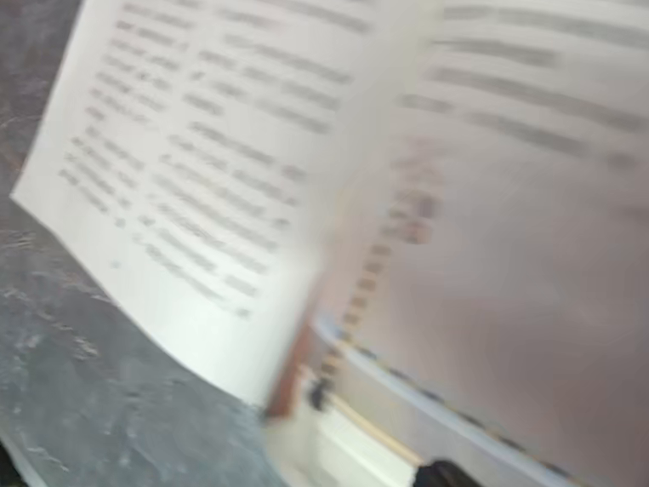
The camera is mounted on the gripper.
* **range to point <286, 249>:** 217 mm
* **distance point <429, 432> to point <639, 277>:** 58 mm
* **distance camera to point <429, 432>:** 171 mm
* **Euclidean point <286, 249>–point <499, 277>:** 75 mm
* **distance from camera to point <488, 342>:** 167 mm
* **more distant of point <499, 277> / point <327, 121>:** Point <327, 121>
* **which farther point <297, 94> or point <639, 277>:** Point <297, 94>
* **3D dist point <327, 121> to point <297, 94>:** 15 mm
